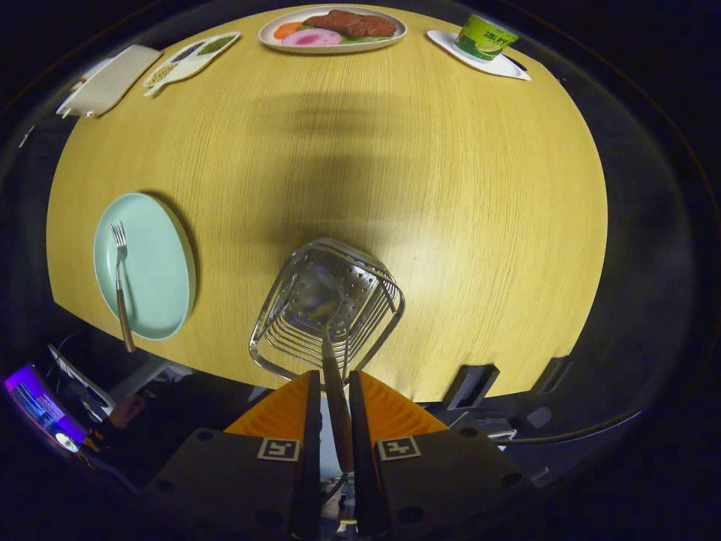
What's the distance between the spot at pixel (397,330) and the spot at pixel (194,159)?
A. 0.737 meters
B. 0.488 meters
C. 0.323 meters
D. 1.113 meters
C
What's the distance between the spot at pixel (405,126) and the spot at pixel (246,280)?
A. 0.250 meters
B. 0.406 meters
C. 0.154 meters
A
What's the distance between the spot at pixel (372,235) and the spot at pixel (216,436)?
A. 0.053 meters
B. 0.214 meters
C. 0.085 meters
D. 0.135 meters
B
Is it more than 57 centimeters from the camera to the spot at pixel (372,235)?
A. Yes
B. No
B
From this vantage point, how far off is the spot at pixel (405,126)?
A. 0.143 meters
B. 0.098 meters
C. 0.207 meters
C
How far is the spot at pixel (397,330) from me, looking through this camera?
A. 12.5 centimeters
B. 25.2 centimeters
B
